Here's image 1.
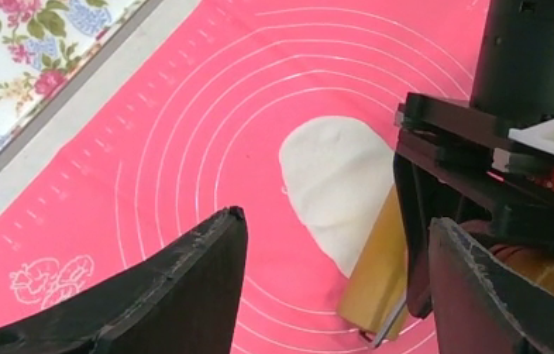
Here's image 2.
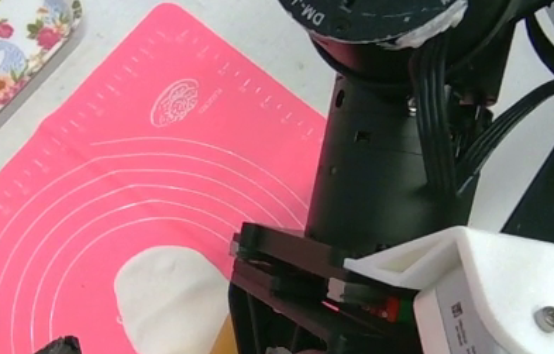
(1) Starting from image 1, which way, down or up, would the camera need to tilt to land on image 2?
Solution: Up
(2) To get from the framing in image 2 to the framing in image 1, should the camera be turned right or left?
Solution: Left
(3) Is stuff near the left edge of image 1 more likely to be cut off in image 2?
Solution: Yes
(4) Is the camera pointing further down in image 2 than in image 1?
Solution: No
